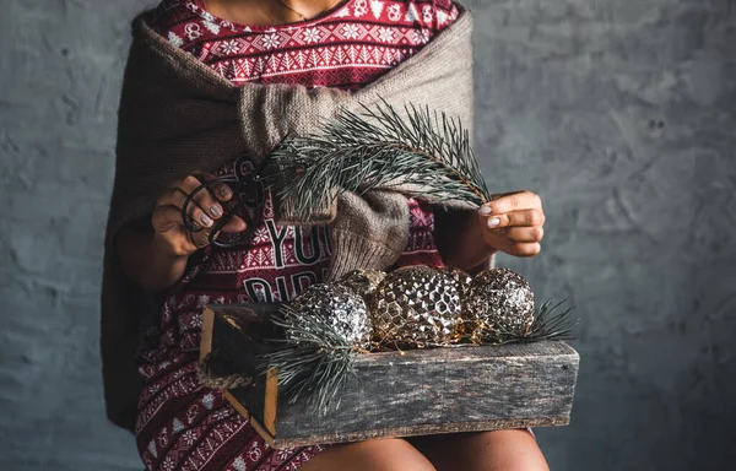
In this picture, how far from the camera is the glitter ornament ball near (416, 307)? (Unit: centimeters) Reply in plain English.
It's roughly 162 cm from the lens.
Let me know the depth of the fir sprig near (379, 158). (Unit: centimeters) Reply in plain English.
I'd estimate 165 cm.
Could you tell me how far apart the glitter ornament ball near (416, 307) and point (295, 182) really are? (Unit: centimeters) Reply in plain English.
About 20 cm apart.
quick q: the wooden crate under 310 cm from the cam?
Yep.
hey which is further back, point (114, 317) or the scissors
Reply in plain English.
Point (114, 317).
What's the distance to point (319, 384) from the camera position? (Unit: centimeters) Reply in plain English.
Roughly 151 cm from the viewpoint.
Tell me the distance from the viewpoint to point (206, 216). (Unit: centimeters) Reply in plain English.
177 cm, roughly.
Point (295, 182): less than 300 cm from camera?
Yep.
